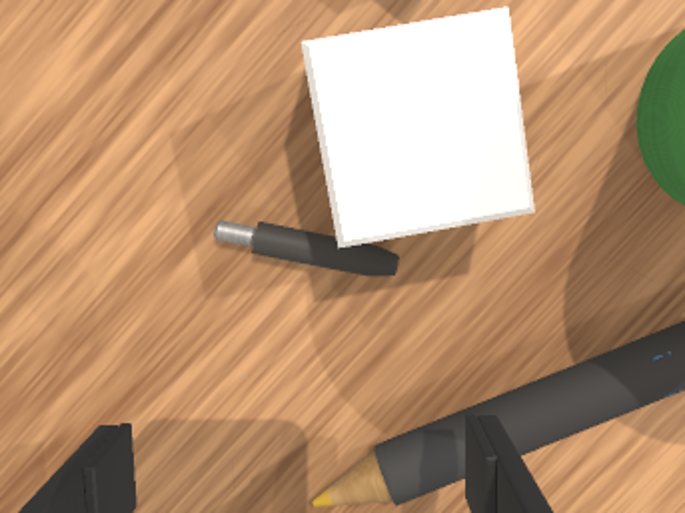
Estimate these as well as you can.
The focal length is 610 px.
- Need depth of the marker at x=582, y=396 from the camera. Reply in plain English.
- Around 16.7 cm.
- Need depth of the cube at x=420, y=126 from the camera. Reply in plain English.
- Around 12.5 cm.
- Need depth of the plug at x=310, y=248 from the camera. Reply in plain English.
- Around 16.4 cm.
- Need depth of the surface at x=608, y=480 from the camera. Reply in plain English.
- Around 19.0 cm.
- Need depth of the surface at x=664, y=150 from the camera. Reply in plain English.
- Around 15.6 cm.
- Need depth of the surface at x=676, y=96 from the camera. Reply in plain English.
- Around 14.6 cm.
